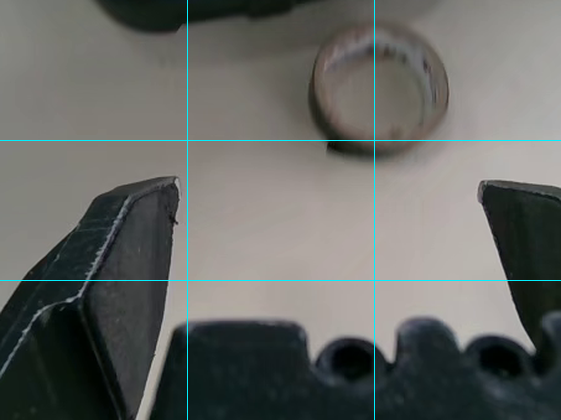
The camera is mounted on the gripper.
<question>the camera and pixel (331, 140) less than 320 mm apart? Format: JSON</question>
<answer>{"result": true}</answer>
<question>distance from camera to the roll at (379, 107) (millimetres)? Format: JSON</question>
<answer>{"result_mm": 183}</answer>
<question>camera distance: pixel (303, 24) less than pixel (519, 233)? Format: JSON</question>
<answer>{"result": false}</answer>
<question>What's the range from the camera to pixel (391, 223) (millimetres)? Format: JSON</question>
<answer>{"result_mm": 180}</answer>
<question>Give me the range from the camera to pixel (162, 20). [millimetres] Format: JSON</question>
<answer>{"result_mm": 176}</answer>
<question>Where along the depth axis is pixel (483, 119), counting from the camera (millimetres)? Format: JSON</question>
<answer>{"result_mm": 189}</answer>
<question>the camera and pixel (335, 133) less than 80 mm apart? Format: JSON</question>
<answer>{"result": false}</answer>
